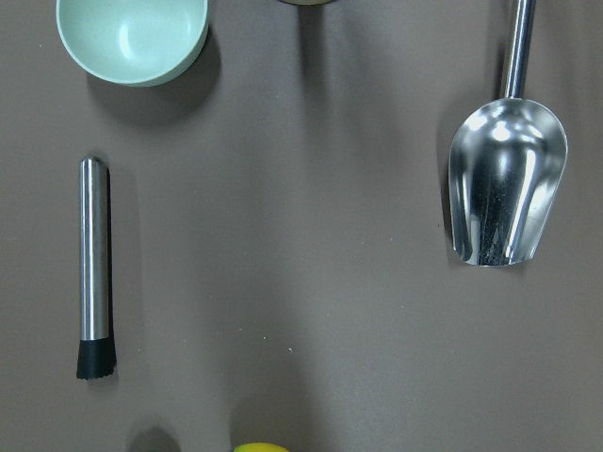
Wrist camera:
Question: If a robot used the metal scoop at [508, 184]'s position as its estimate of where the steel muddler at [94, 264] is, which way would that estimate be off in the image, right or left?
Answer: right

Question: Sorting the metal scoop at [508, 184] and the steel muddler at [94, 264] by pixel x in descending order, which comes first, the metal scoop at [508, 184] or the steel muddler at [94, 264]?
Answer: the metal scoop

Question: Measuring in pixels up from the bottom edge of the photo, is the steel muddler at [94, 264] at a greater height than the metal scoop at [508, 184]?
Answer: no

